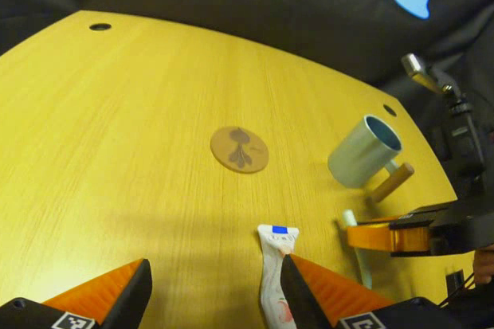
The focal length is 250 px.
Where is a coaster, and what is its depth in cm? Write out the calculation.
Location: (238, 146)
Edges: (212, 136), (267, 163)
Apparent size = sqrt((267 - 212)^2 + (163 - 136)^2) = 61 px
True size ≈ 8.5 cm
Depth = focal length * true size / apparent size = 250 * 8.5 / 61 = 34.8 cm
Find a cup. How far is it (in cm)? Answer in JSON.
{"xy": [369, 148], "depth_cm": 29.7}
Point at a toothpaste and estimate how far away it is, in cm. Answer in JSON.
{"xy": [277, 236], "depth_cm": 24.0}
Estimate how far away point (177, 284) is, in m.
0.202
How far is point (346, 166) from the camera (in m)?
0.339
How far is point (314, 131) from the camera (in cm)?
43.1
